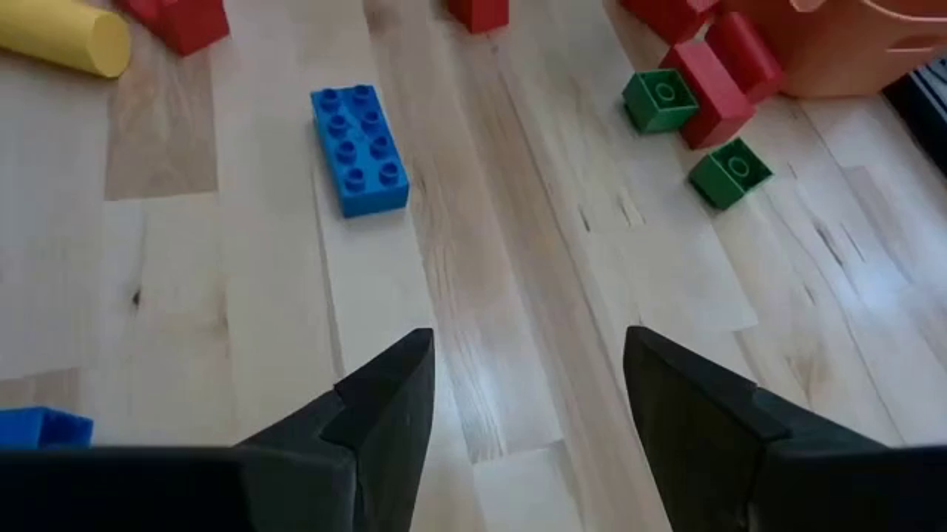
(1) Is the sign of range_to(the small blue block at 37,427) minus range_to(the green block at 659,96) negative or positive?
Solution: negative
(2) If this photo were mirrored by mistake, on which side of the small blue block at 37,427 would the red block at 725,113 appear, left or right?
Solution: left
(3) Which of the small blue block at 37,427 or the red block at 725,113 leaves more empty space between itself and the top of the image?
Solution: the small blue block
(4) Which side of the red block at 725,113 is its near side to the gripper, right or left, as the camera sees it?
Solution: left
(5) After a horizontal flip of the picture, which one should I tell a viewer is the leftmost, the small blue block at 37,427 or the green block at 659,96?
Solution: the green block
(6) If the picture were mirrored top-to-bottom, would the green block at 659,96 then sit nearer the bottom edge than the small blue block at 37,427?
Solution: yes
